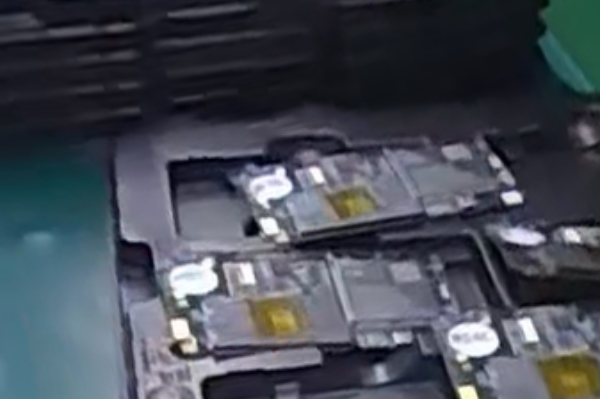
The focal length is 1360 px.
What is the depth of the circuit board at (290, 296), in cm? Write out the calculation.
Opposite edges: (164, 309), (453, 295)
Real size ≈ 12.2 cm
Apparent size = √((453 - 164)² + (309 - 295)²) = 289 px
Distance from the camera = focal length × real size / apparent size = 1360 × 12.2 / 289 = 57.4 cm
